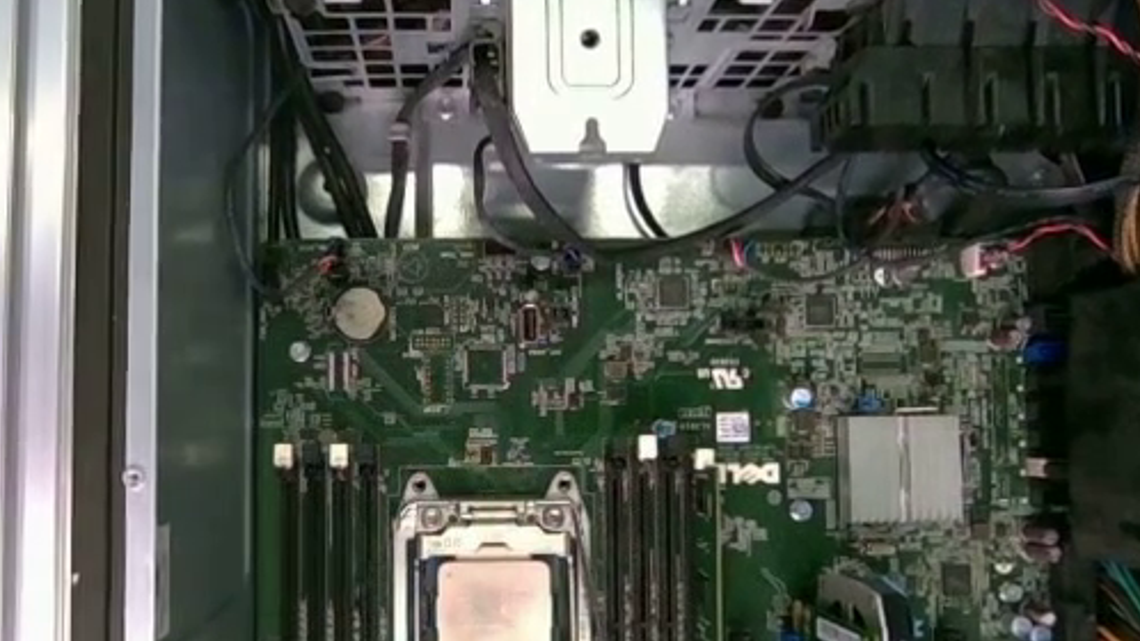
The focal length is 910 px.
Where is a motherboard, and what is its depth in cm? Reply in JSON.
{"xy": [701, 491], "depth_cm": 33.9}
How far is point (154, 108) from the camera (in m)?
0.208
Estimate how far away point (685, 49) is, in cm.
33.1
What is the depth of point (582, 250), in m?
0.332
